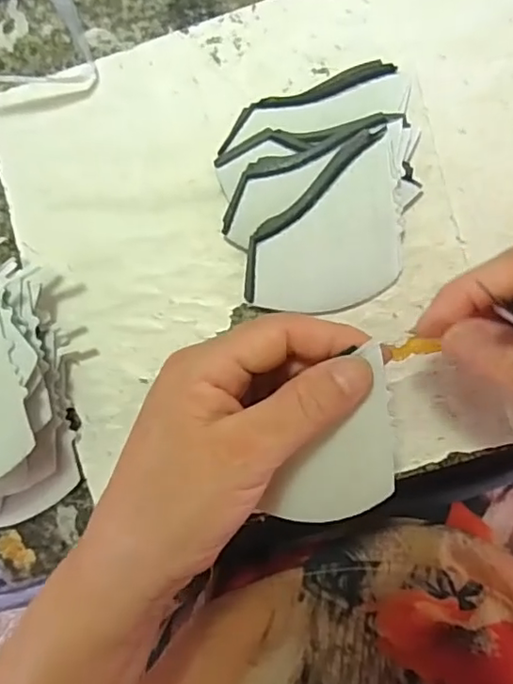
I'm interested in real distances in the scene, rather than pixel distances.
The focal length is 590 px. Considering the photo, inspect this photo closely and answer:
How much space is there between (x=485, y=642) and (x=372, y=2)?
35.7cm

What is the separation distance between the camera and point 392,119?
27.7 centimetres

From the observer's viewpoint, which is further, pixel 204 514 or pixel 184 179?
pixel 184 179

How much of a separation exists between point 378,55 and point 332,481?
21.1cm

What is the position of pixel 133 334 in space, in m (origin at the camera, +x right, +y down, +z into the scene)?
(-0.063, -0.005, 0.307)

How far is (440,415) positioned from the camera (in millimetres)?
297

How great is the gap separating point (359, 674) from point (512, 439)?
14.7 centimetres

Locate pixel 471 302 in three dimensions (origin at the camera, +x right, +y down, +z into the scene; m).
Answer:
(0.078, -0.015, 0.209)

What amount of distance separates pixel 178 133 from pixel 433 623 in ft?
1.018

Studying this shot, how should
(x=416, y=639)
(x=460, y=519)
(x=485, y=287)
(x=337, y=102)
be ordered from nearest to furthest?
(x=485, y=287) < (x=337, y=102) < (x=416, y=639) < (x=460, y=519)

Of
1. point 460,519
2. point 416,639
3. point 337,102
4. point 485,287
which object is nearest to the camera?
point 485,287

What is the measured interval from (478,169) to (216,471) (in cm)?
20.1

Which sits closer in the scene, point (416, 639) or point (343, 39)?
point (343, 39)

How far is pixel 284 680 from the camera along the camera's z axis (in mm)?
317

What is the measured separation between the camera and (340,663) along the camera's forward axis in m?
0.319

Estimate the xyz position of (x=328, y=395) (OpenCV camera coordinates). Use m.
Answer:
(0.028, 0.020, 0.225)

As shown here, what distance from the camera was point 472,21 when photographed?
28.6 cm

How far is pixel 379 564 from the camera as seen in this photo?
38.0cm

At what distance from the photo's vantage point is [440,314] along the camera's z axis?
0.707 ft

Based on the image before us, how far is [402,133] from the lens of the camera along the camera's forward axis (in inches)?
10.91

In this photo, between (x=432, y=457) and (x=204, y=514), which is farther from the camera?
(x=432, y=457)

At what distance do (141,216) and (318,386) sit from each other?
0.137 meters

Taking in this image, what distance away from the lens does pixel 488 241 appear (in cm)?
29.0
